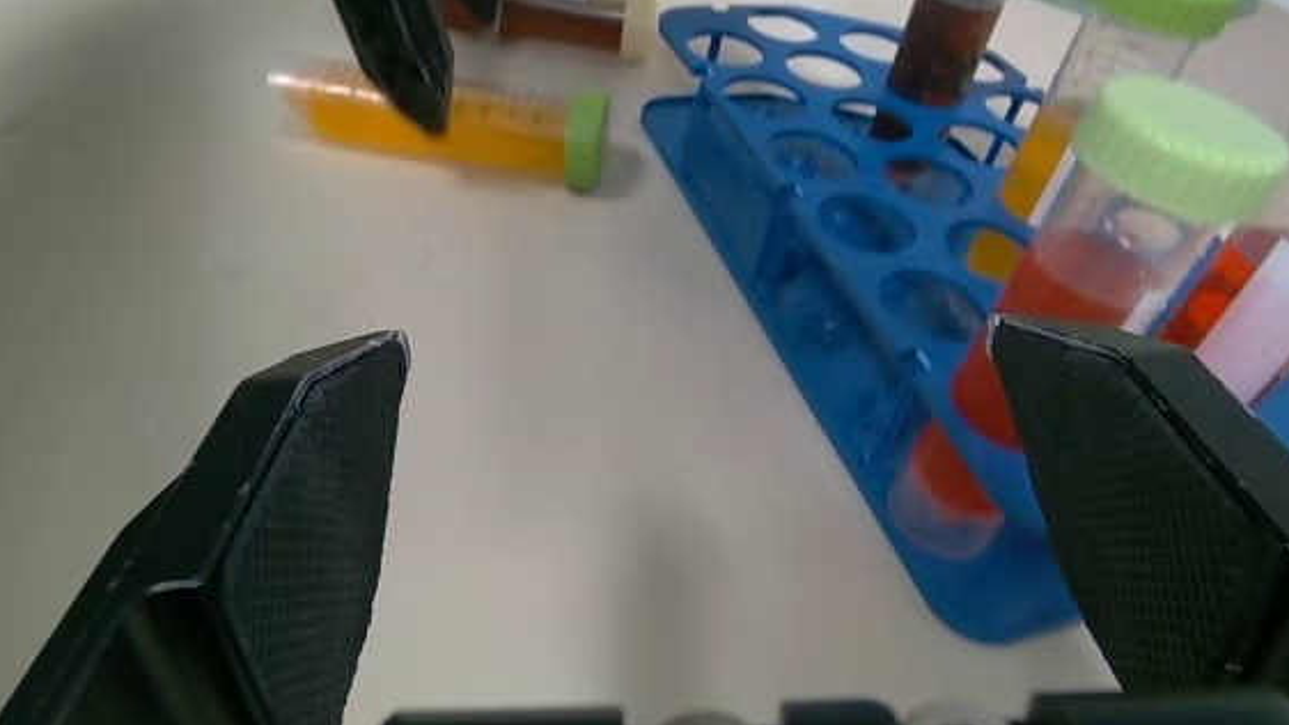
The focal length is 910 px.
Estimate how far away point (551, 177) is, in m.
0.312
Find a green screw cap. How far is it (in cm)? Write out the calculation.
Position in the image: (1191, 154)
Edge pixels: (1093, 106), (1269, 194)
Span in the image = √((1269 − 1093)² + (194 − 106)²) = 197 px
Actual span ≈ 3.1 cm
Depth = focal length × actual span / span in the image = 910 × 3.1 / 197 = 14.3 cm
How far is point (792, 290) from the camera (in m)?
0.273
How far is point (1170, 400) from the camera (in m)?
0.073
